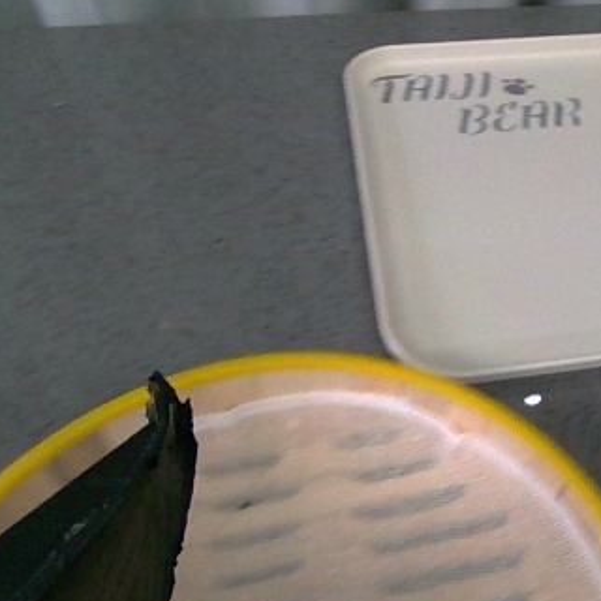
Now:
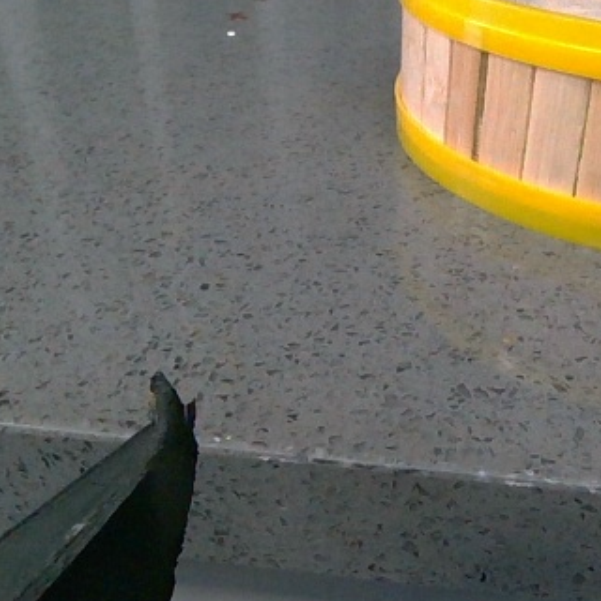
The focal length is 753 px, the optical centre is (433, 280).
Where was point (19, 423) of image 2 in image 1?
out of view
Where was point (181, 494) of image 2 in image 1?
on the gripper
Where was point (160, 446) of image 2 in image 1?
on the gripper
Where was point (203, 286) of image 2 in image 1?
out of view
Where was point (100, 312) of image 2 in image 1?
out of view
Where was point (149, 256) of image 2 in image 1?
out of view
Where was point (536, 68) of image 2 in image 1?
out of view
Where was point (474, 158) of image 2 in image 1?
out of view
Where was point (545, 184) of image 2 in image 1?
out of view
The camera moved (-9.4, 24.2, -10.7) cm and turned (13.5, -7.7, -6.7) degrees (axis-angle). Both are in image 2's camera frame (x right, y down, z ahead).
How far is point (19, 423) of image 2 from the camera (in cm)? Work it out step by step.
Same point in image 1: out of view, so can't triangulate
Depth ≈ 15.8 cm
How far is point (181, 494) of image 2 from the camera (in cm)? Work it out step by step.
Same point in image 1: it moves with the camera, so can't triangulate
Depth ≈ 9.4 cm
